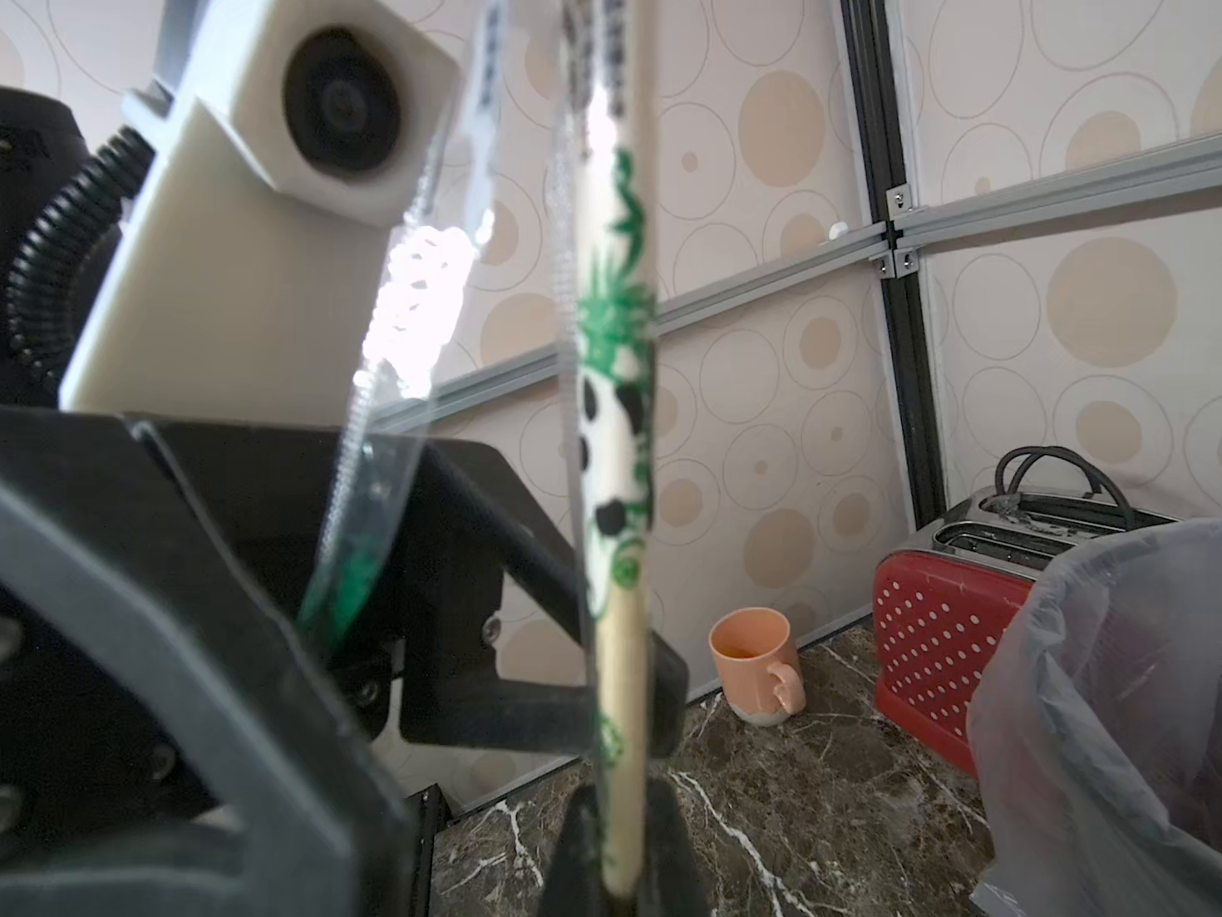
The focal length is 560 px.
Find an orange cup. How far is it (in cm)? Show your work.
Location: (761, 683)
Endpoints: (721, 676), (797, 656)
Size in pixels = √((797 − 721)² + (676 − 656)²) = 79 px
Physical size ≈ 8.2 cm
Distance = focal length × physical size / size in pixels = 560 × 8.2 / 79 = 58.1 cm
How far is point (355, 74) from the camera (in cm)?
9.3
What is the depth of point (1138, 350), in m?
0.470
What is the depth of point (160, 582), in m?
0.061
